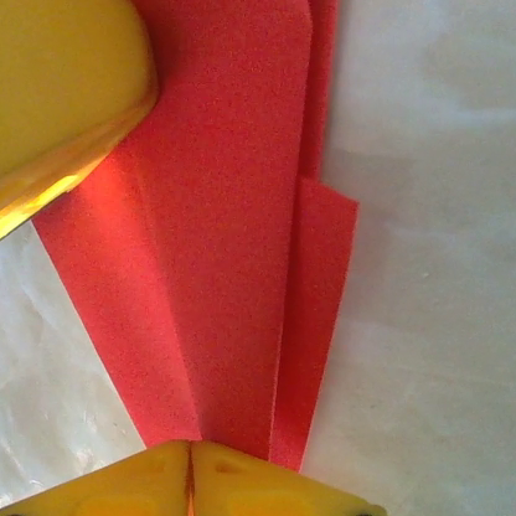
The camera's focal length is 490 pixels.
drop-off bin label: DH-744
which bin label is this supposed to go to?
It should go to the bin labelled DH-744.
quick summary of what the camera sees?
A folded red sheet that looks like paper lies on a pale, slightly wrinkled surface, with yellow gripper fingers at the bottom and a smooth yellow object at the upper left.
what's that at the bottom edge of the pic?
It looks like the gripper's two yellow fingers, close together.
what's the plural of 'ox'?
oxen
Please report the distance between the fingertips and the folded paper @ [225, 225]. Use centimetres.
about 4.8 cm
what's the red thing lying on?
a pale, shiny surface
